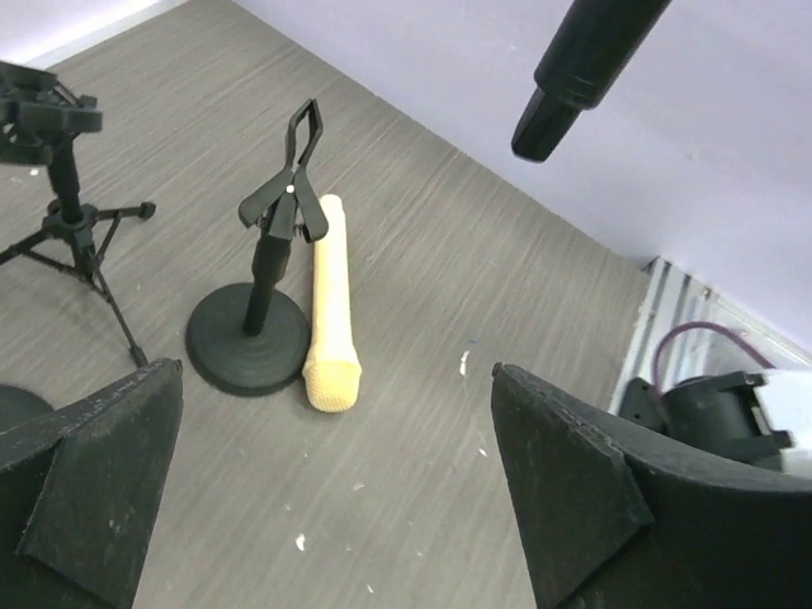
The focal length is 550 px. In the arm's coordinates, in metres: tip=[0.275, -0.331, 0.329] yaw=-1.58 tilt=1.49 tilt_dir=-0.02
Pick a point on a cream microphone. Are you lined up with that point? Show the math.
Cream microphone: at (330, 305)
Spot straight below the gripper: (237, 573)
Offset right in the picture ≈ 0.055 m
Offset up in the picture ≈ 0.220 m
Picture right, in the arm's axes = (cos(yaw), sin(yaw)) = (cos(-1.58), sin(-1.58)) = (-0.009, -1.000)
Picture up, in the arm's axes = (-sin(yaw), cos(yaw)) = (1.000, -0.009)
Move = offset right × picture right + offset up × picture up = 0.055 × (-0.009, -1.000) + 0.220 × (1.000, -0.009) = (0.220, -0.057) m
Target = tip + move = (0.275, -0.331) + (0.220, -0.057) = (0.495, -0.388) m
Distance to move = √(0.220² + (-0.057)²) = 0.227 m
Lined up (within 0.02 m)? 0.227 ≥ 0.02, so no
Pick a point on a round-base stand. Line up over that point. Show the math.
Round-base stand: at (253, 347)
Spot straight below the gripper: (237, 573)
Offset right in the picture ≈ -0.010 m (measured parallel to the ground, though from here the point appears right of the landing spot)
Offset up in the picture ≈ 0.174 m
Picture right, in the arm's axes = (cos(yaw), sin(yaw)) = (cos(-1.58), sin(-1.58)) = (-0.009, -1.000)
Picture up, in the arm's axes = (-sin(yaw), cos(yaw)) = (1.000, -0.009)
Move = offset right × picture right + offset up × picture up = -0.010 × (-0.009, -1.000) + 0.174 × (1.000, -0.009) = (0.174, 0.008) m
Target = tip + move = (0.275, -0.331) + (0.174, 0.008) = (0.449, -0.323) m
Distance to move = √(0.174² + 0.008²) = 0.174 m
Lined up before moving (within 0.02 m)? 0.174 ≥ 0.02, so no
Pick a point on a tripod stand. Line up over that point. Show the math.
Tripod stand: at (67, 208)
Spot straight below the gripper: (237, 573)
Offset right in the picture ≈ -0.156 m
Offset up in the picture ≈ 0.212 m
Picture right, in the arm's axes = (cos(yaw), sin(yaw)) = (cos(-1.58), sin(-1.58)) = (-0.009, -1.000)
Picture up, in the arm's axes = (-sin(yaw), cos(yaw)) = (1.000, -0.009)
Move = offset right × picture right + offset up × picture up = -0.156 × (-0.009, -1.000) + 0.212 × (1.000, -0.009) = (0.213, 0.154) m
Target = tip + move = (0.275, -0.331) + (0.213, 0.154) = (0.488, -0.177) m
Distance to move = √(0.213² + 0.154²) = 0.263 m
Lined up before moving (within 0.02 m)? 0.263 ≥ 0.02, so no
